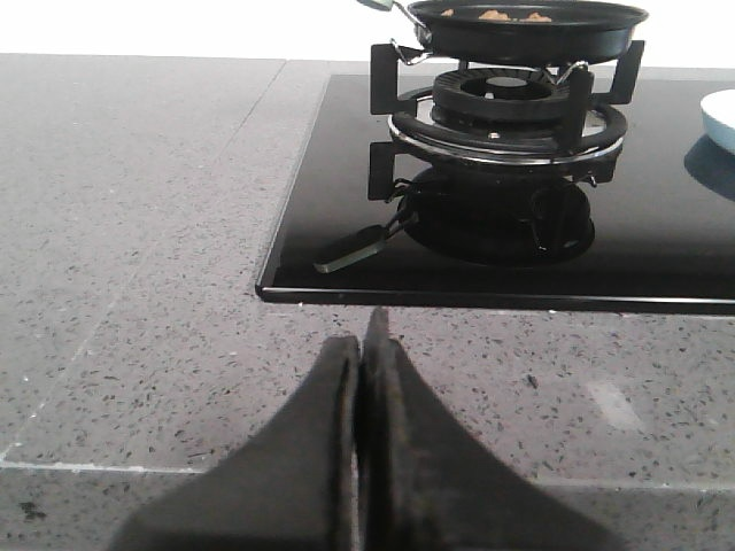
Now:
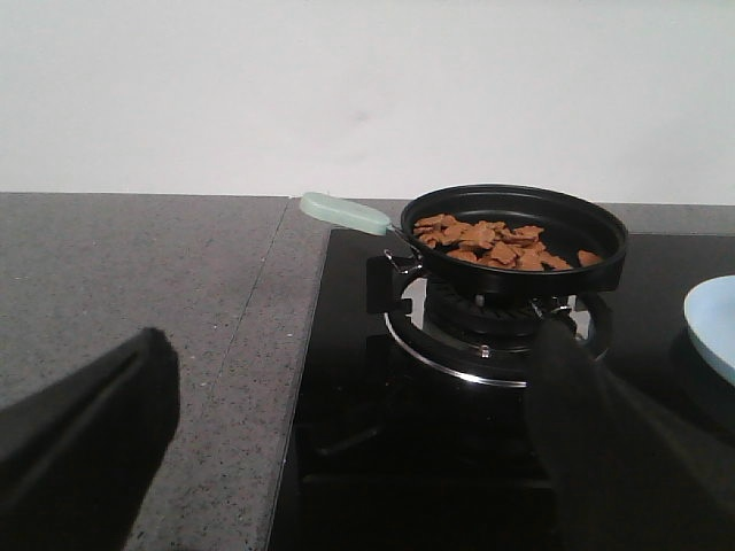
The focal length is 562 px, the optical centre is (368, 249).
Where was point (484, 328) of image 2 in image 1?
[493, 113]
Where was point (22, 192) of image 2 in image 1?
[10, 53]
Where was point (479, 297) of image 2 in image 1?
[489, 94]
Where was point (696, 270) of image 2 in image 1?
hidden
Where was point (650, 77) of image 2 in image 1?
out of view
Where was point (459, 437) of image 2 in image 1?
[468, 195]
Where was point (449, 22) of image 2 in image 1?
out of view
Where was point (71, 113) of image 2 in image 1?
out of view
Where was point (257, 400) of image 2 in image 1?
[257, 176]
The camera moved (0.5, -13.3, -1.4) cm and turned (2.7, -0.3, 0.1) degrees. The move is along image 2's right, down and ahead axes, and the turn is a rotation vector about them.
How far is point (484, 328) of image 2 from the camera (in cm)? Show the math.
Match in image 1: (493, 113)
Lens distortion: small
With the camera's turn undone = (493, 113) rotated by (-2.7, 0.3, -0.1) degrees = (495, 140)
Shift in y = 140 - 328 = -188 px
Pixels from centre = 140 - 249 = -109 px
Depth = (focal length × move down - pixels from centre × move ahead) / shift = (562 × (-13.3) - (-109) × (-1.4)) / (-188) = (-7474.6 - 152.6) / (-188) = -7627.2 / (-188) = 40.6 cm
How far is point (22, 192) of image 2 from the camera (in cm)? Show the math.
Match in image 1: (10, 53)
Lens distortion: small
With the camera's turn undone = (10, 53) rotated by (-2.7, 0.3, -0.1) degrees = (19, 83)
Shift in y = 83 - 192 = -109 px
Pixels from centre = 83 - 249 = -166 px
Depth = (focal length × move down - pixels from centre × move ahead) / shift = (562 × (-13.3) - (-166) × (-1.4)) / (-109) = (-7474.6 - 232.4) / (-109) = -7707 / (-109) = 70.7 cm
